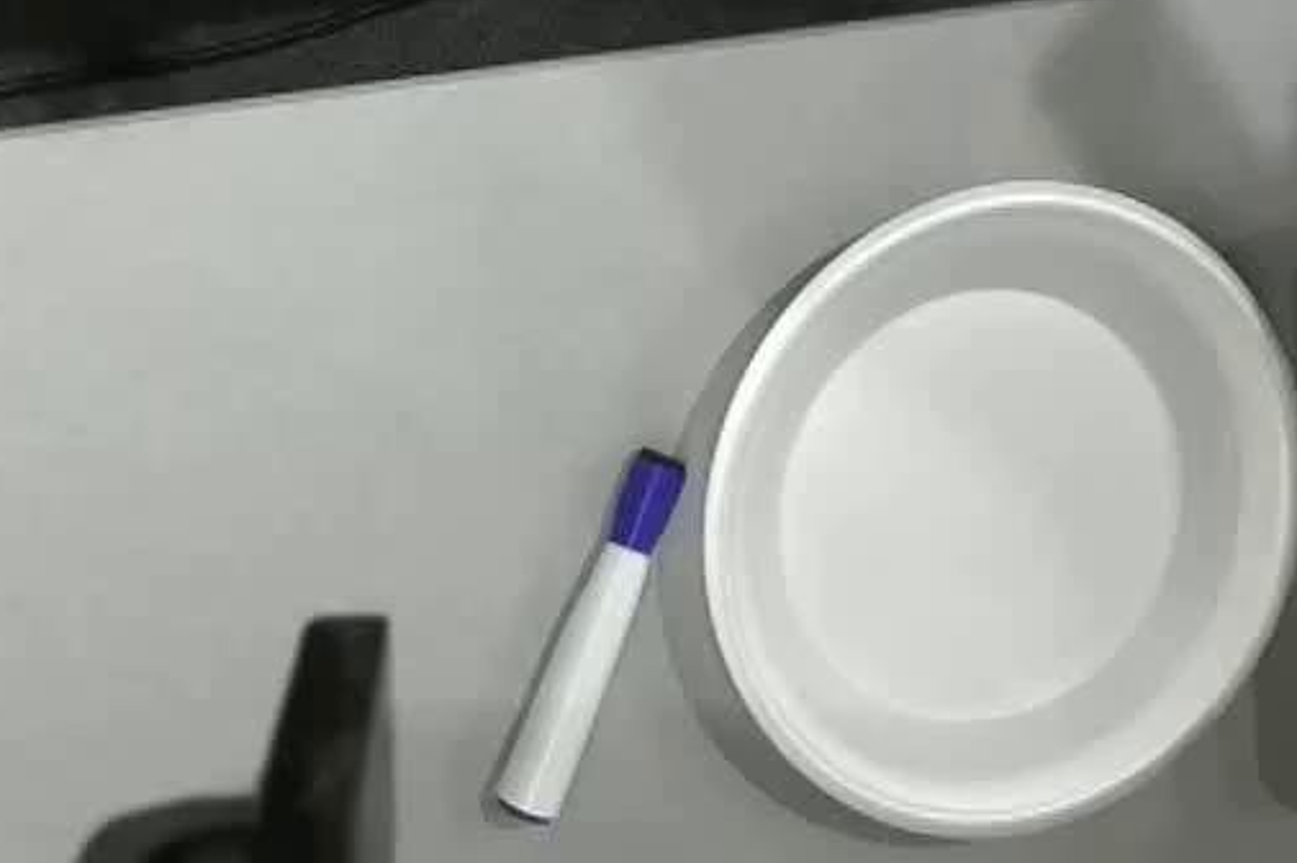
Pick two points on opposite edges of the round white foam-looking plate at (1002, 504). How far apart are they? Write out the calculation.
Real size ~ 22.6 cm
Edges: (980, 188), (1019, 828)
Apparent size = sqrt((1019 - 980)**2 + (828 - 188)**2) = 641 px
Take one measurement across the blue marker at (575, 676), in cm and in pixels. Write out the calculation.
Real size ~ 12.9 cm
Edges: (520, 815), (664, 455)
Apparent size = sqrt((664 - 520)**2 + (815 - 455)**2) = 388 px
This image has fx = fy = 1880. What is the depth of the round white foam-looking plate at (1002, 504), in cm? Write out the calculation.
Distance = focal length * real size / apparent size = 1880 * 22.6 / 641 = 66.3 cm
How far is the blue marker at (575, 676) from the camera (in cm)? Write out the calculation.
Distance = focal length * real size / apparent size = 1880 * 12.9 / 388 = 62.5 cm
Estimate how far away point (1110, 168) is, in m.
0.649
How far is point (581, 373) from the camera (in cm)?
61.7
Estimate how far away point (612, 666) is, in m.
0.640
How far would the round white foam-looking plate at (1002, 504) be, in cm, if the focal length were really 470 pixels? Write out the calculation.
Distance = focal length * real size / apparent size = 470 * 22.6 / 641 = 16.6 cm
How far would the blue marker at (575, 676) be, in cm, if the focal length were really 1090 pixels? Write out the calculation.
Distance = focal length * real size / apparent size = 1090 * 12.9 / 388 = 36.2 cm
